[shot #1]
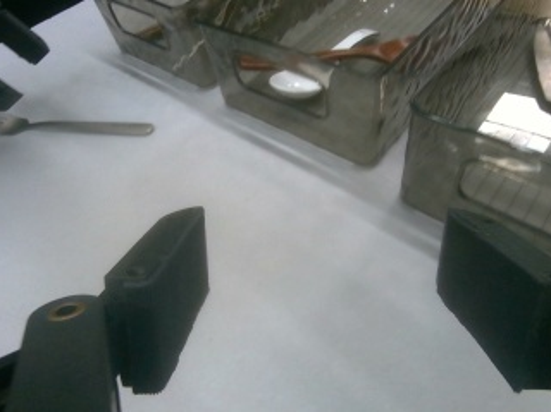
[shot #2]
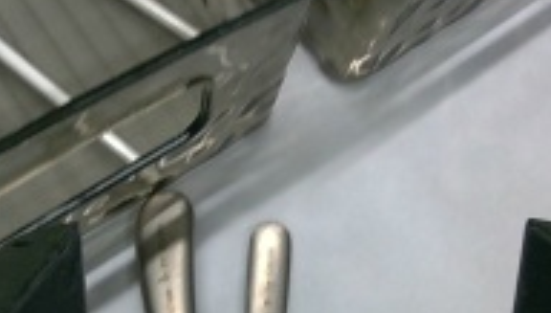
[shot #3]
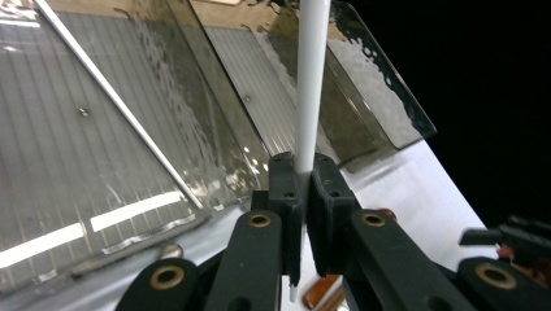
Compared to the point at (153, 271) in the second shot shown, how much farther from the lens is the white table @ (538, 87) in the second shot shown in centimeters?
Roughly 5 centimeters.

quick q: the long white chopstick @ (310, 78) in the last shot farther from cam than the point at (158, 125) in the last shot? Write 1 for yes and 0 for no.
0

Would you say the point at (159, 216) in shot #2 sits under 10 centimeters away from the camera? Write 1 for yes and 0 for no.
0

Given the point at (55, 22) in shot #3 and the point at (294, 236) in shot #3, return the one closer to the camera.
Should be the point at (294, 236) in shot #3.

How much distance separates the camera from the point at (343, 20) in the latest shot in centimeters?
The depth is 50 centimeters.

